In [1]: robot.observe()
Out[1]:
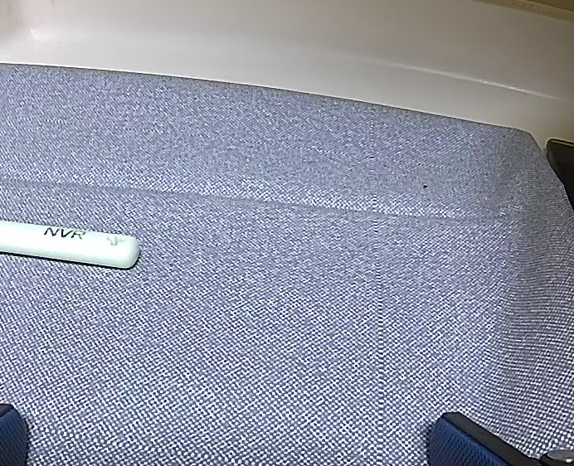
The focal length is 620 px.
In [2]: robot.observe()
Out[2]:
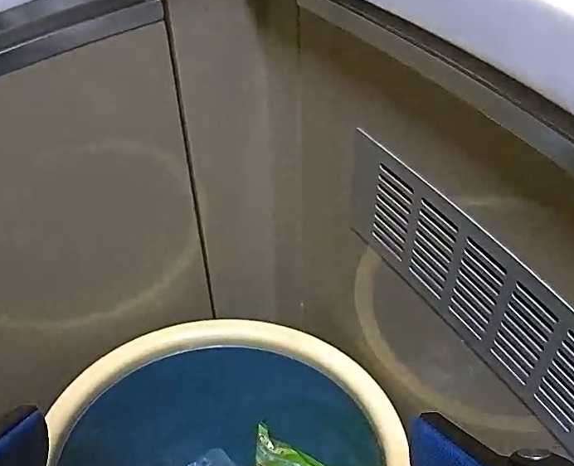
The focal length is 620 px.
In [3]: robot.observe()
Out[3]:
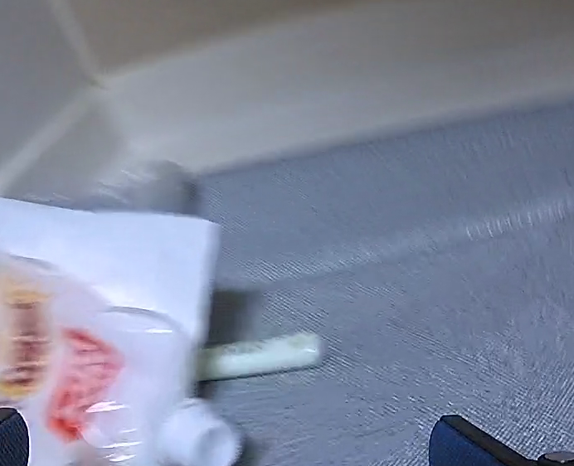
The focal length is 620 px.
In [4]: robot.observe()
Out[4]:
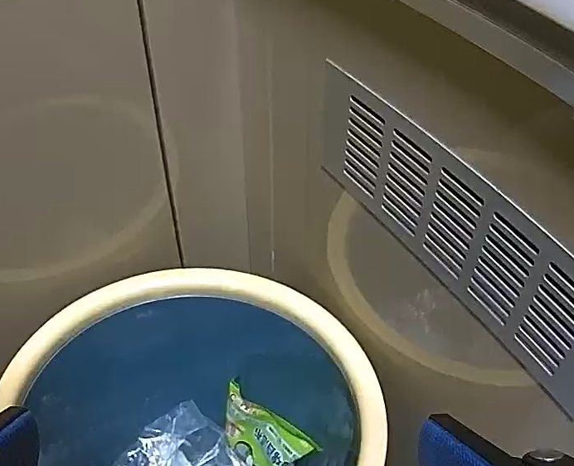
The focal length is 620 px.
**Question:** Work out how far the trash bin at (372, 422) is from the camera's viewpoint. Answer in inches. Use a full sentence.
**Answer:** The distance from the camera to the trash bin at (372, 422) is 15.8 inches.

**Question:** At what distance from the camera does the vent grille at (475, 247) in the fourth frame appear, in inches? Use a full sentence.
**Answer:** In camera coordinates, the vent grille at (475, 247) in the fourth frame has a depth of 12.2 inches.

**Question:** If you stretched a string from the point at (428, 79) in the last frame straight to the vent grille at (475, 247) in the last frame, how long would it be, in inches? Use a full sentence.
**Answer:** distance from the point at (428, 79) in the last frame to the vent grille at (475, 247) in the last frame is roughly 3.5 inches

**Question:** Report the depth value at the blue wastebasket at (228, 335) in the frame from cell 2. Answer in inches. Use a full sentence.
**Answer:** The blue wastebasket at (228, 335) in the frame from cell 2 has a depth from the camera of 20.6 inches.

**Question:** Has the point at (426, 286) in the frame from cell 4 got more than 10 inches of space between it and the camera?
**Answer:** Yes.

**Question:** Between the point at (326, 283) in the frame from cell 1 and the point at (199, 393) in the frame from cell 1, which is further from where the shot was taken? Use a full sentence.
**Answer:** Of the point at (199, 393) in the frame from cell 1 and the point at (326, 283) in the frame from cell 1, the camera is farther from the point at (326, 283) in the frame from cell 1.

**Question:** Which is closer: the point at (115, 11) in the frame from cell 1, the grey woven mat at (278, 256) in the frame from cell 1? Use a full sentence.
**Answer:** Of the two, the point at (115, 11) in the frame from cell 1 and the grey woven mat at (278, 256) in the frame from cell 1, the one nearest the camera is the grey woven mat at (278, 256) in the frame from cell 1.

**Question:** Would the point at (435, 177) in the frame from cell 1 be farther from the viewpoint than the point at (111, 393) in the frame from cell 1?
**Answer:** Yes.

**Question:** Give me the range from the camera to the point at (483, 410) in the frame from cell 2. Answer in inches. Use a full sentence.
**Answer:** Seen from the camera, the point at (483, 410) in the frame from cell 2 lies at a depth of 14.6 inches.

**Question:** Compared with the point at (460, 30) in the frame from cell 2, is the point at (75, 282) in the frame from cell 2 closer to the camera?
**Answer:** No.

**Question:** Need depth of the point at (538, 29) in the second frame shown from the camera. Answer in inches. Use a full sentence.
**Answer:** The distance between the lens and the point at (538, 29) in the second frame shown is 8.0 inches.

